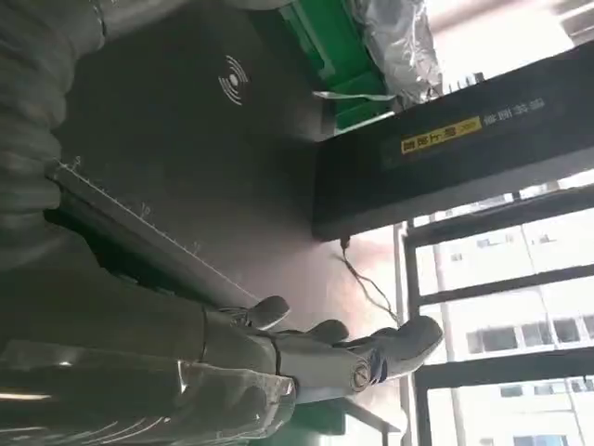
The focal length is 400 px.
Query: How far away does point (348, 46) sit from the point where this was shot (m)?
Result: approximately 0.61 m
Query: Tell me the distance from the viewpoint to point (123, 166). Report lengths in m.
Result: approximately 0.26 m
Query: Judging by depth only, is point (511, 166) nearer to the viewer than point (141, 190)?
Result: no
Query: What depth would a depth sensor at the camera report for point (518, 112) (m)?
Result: approximately 0.39 m
